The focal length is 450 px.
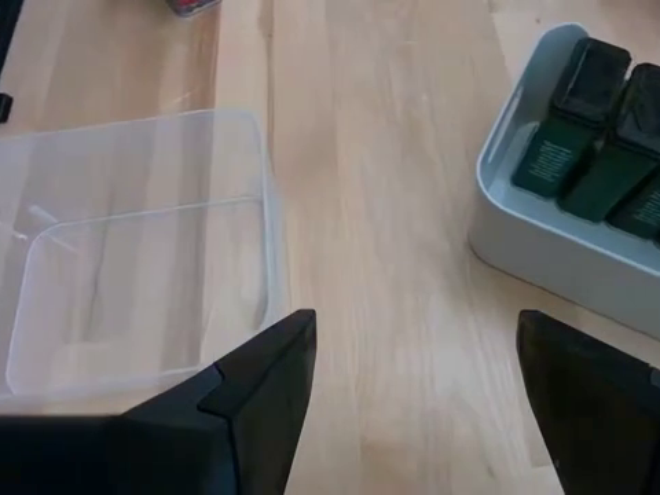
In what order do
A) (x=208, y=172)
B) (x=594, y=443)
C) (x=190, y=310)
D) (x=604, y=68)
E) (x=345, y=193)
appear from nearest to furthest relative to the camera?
(x=594, y=443)
(x=604, y=68)
(x=190, y=310)
(x=345, y=193)
(x=208, y=172)

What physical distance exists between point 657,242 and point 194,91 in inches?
14.08

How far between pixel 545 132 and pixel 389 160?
11.3cm

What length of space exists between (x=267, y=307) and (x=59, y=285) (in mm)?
143

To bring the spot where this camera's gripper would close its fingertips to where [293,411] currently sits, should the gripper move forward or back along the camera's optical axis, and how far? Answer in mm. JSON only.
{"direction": "back", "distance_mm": 19}

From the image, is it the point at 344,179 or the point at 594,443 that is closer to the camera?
the point at 594,443

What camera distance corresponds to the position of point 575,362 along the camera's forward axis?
0.074m

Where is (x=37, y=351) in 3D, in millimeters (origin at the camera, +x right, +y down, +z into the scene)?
(-182, 65, 298)

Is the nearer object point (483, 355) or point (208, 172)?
point (483, 355)

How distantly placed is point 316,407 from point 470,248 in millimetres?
139

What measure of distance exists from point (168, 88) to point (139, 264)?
153 millimetres

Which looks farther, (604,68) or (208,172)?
(208,172)

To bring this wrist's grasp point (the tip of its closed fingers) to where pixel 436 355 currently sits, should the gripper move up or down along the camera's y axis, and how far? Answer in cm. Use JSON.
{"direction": "down", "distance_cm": 4.6}

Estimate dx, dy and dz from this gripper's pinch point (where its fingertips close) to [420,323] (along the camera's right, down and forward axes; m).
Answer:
(0.034, 0.028, 0.164)

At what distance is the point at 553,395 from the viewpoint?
0.272 ft

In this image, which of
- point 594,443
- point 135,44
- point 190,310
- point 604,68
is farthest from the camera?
point 135,44

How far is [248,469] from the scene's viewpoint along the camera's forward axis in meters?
0.066

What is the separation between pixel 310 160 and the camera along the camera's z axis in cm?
33.1

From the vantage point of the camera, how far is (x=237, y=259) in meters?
0.306

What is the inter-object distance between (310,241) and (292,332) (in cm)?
21.5

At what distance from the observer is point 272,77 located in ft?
1.205

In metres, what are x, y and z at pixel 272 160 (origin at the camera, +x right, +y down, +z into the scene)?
(-0.041, -0.064, 0.335)

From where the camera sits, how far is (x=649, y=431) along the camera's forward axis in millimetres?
57

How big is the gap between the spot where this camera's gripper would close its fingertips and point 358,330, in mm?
171

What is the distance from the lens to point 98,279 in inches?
12.32

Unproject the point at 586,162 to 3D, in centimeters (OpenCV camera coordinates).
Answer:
(14.8, -4.9, 24.2)

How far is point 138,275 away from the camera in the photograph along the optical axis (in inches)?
12.23
